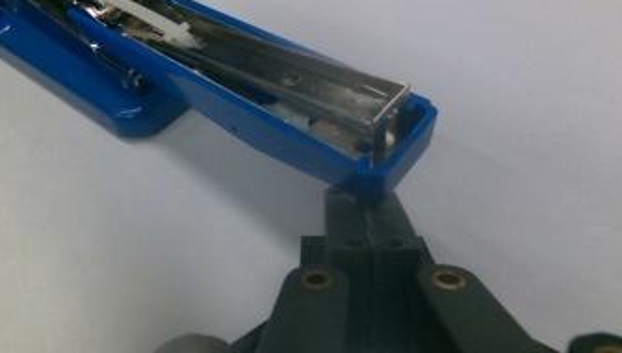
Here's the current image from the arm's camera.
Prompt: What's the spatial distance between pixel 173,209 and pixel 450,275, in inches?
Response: 3.4

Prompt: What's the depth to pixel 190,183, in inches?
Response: 5.1

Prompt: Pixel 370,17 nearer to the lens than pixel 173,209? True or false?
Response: False.

